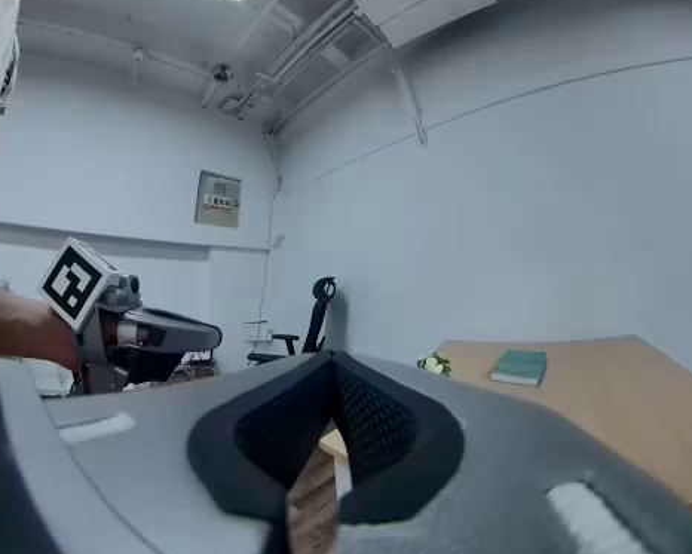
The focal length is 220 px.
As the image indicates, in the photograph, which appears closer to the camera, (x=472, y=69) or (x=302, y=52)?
(x=472, y=69)

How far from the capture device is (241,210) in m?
2.100

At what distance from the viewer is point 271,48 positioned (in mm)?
1349

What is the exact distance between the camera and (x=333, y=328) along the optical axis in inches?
73.57

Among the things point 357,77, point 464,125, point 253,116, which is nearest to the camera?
point 464,125

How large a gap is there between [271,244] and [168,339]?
7.619 feet

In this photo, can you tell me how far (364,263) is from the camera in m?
1.648

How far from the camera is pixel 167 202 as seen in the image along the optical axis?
157.2 centimetres

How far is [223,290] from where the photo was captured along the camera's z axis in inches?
78.94

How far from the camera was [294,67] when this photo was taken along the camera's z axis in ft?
4.840

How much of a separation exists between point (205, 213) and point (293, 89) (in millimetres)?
1622

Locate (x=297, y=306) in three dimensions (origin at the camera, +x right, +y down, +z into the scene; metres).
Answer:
(-0.466, 0.293, 2.165)

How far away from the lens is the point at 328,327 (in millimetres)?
1897

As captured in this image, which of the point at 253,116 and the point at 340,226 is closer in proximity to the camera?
the point at 340,226

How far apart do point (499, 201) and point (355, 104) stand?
147.0 cm

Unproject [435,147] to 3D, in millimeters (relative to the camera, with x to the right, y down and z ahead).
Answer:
(588, -812, 1250)

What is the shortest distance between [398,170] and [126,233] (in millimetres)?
2185

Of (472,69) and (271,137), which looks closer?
(472,69)

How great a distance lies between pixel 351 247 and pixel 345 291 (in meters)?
0.352

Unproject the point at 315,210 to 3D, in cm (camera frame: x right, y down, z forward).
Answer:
(-27.8, -61.0, 198.3)

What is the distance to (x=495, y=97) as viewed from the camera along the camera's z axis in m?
0.960

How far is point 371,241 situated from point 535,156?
1141 mm

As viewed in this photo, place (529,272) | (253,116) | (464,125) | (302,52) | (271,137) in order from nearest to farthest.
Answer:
(529,272), (464,125), (302,52), (253,116), (271,137)
